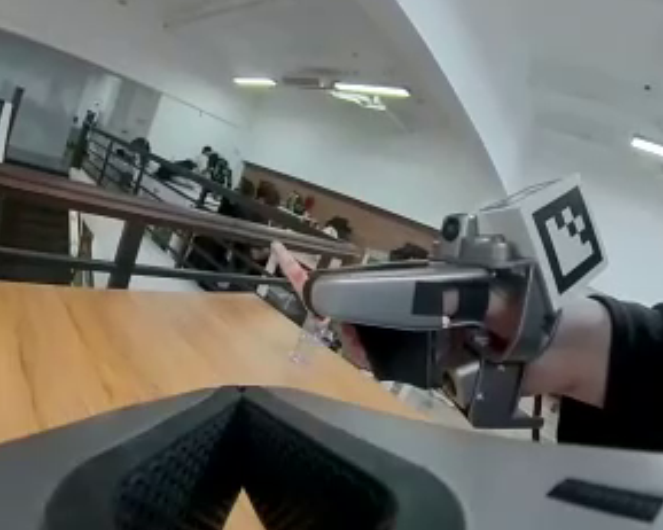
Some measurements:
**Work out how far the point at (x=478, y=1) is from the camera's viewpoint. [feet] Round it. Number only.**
6

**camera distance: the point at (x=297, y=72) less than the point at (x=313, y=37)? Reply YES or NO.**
NO

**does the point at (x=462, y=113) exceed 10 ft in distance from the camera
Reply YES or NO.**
NO

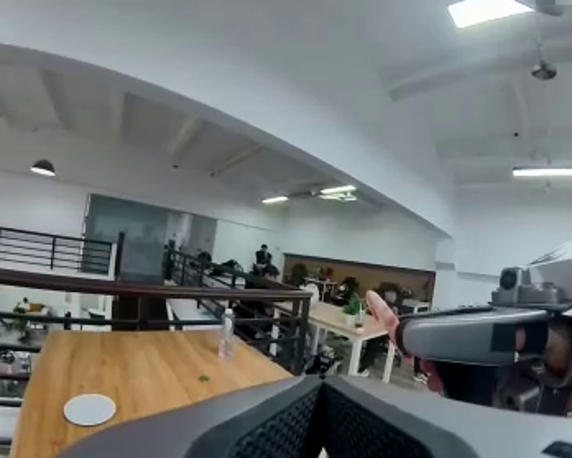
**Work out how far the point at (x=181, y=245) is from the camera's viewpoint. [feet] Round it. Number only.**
20

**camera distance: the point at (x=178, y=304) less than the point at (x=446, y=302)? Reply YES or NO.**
NO

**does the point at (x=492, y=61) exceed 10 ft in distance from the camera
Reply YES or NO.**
NO

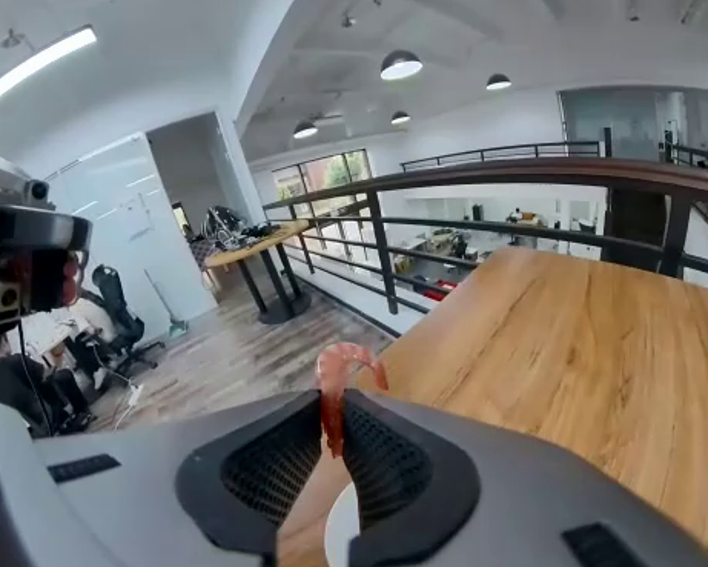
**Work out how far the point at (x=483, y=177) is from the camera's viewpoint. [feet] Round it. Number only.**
2

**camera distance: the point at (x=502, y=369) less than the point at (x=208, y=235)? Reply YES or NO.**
YES

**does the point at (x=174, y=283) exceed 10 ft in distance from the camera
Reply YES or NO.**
NO

